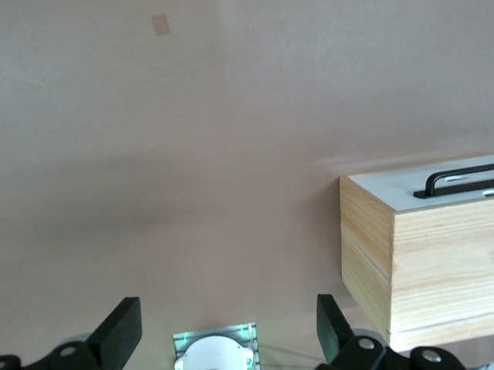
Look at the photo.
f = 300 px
**Question:** Would the gripper have to move left or right to meet the handle?
A. left
B. right
**Answer:** B. right

**Question:** Up or down, in the image from the gripper's camera, to point the fingers at the handle?
A. down
B. up
**Answer:** B. up

